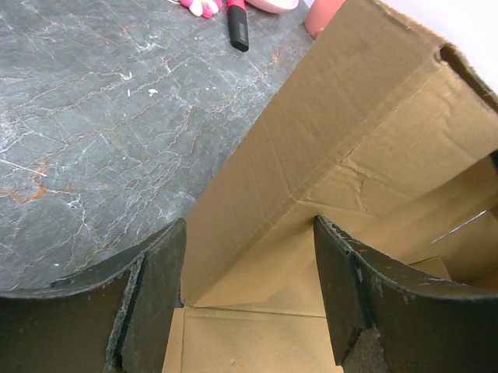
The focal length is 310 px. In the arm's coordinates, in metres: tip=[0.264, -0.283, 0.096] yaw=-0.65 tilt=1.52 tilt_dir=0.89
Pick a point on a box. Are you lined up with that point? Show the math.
Box: pixel (376, 137)
Where the gripper would land if it went straight down: (250, 225)
Gap right in the picture ≈ 0.012 m
Gap up in the picture ≈ 0.008 m
Picture right, in the arm's axes = (cos(yaw), sin(yaw)) = (cos(-0.65), sin(-0.65)) = (0.796, -0.605)
Picture up, in the arm's axes = (-sin(yaw), cos(yaw)) = (0.605, 0.796)
Move = gap right × picture right + gap up × picture up = 0.012 × (0.796, -0.605) + 0.008 × (0.605, 0.796) = (0.014, -0.001) m
New position = tip + move = (0.264, -0.283) + (0.014, -0.001) = (0.278, -0.284) m
Length of the move = √(0.014² + (-0.001)²) = 0.014 m
Lined up (within 0.02 m)? 0.014 < 0.02, so yes
